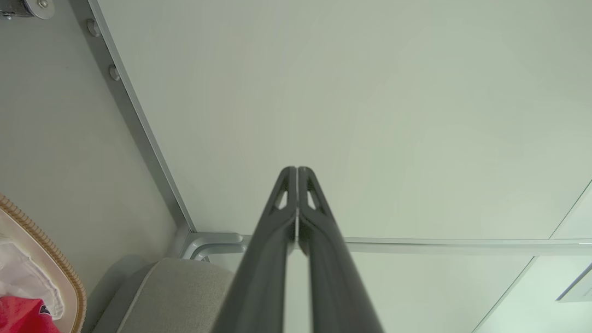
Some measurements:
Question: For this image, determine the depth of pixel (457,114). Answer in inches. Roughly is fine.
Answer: Pixel (457,114) sits about 23 inches away.

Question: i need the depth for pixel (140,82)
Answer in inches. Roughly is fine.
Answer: It's about 24 inches away.

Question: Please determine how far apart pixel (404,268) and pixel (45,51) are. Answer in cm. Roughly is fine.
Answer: They're about 116 centimetres apart.

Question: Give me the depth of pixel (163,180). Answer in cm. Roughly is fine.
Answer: Pixel (163,180) sits about 87 centimetres away.

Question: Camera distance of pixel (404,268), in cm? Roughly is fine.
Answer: I'd estimate 96 centimetres.

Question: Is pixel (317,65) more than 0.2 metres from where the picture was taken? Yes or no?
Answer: Yes.

